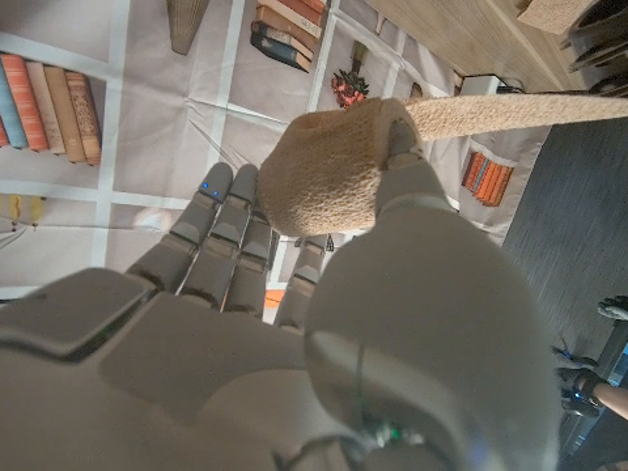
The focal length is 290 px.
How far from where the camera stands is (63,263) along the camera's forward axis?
389mm

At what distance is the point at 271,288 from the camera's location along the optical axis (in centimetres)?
62.5

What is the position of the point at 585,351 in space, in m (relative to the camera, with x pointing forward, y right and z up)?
(1.609, 1.343, -0.541)

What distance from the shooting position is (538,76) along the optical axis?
74.4 cm

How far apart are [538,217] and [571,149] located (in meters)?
0.35

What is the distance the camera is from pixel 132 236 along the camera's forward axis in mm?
435

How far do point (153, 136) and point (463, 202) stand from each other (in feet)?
3.04

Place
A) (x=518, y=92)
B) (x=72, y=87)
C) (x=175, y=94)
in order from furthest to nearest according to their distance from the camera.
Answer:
(x=518, y=92)
(x=175, y=94)
(x=72, y=87)

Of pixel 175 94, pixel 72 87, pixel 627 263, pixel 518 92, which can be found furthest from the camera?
pixel 627 263

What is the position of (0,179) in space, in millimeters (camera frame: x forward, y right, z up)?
(327, -397, 65)

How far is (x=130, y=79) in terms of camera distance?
0.38 metres

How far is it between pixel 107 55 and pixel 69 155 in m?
0.13

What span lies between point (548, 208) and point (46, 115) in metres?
2.17

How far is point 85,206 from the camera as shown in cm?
38.7

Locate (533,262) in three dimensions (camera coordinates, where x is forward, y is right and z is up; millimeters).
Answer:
(1812, 1232, -146)

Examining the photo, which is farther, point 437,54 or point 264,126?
point 437,54

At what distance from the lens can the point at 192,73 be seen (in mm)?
425

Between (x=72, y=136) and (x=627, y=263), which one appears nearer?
(x=72, y=136)

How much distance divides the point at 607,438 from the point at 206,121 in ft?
7.17

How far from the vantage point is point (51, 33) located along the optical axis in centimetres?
32.1

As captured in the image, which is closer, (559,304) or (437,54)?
(437,54)

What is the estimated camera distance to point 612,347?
1544 mm

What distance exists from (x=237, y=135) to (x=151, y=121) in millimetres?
136
